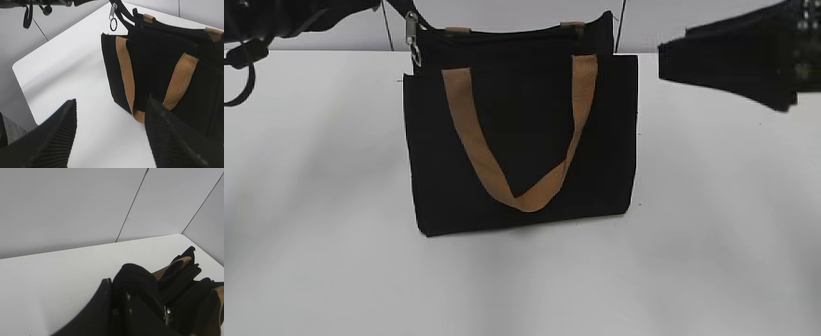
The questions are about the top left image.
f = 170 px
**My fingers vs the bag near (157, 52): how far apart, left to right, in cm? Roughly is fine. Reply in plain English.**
The lateral shift required before the jaws line up with the bag near (157, 52) is 8 centimeters to the right.

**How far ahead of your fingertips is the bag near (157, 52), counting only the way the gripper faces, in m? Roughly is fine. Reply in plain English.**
The forward offset of the bag near (157, 52) from the gripper's fingertips along the gripper's pointing direction is 0.16 meters.

